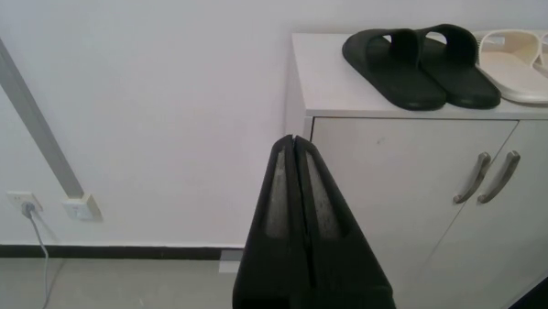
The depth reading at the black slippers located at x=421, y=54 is 38.5 centimeters.
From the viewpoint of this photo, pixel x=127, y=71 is 51.9 centimeters away.
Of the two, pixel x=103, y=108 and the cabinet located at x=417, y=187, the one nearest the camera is the cabinet located at x=417, y=187.
